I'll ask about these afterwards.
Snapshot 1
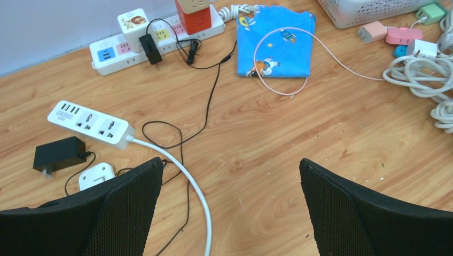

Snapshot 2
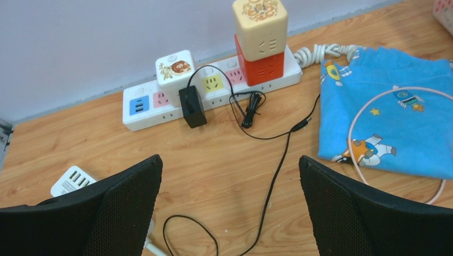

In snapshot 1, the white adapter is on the left.
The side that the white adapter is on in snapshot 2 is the left.
